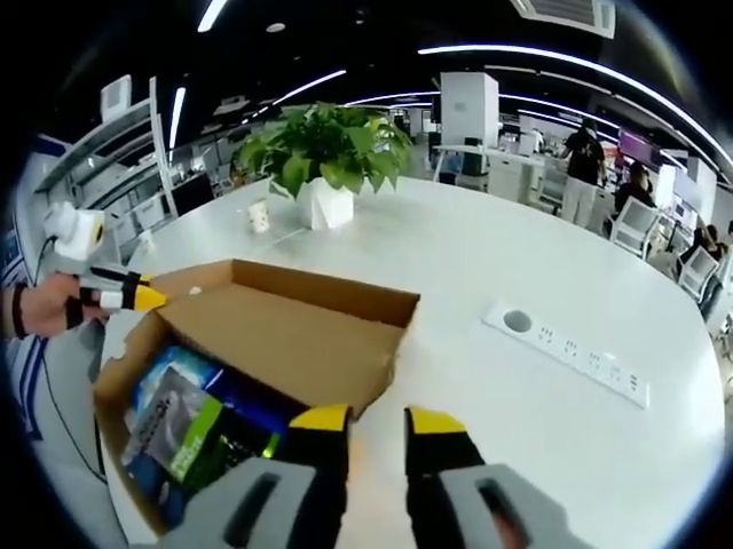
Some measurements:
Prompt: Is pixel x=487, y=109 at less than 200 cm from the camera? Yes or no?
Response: No.

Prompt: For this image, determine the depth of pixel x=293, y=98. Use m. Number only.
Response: 4.195

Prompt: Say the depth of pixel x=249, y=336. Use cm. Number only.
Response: 19.2

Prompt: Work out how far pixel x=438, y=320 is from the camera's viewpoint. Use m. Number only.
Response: 0.293

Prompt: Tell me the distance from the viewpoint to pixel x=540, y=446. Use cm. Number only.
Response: 15.2

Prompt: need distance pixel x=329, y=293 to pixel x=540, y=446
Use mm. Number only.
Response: 285

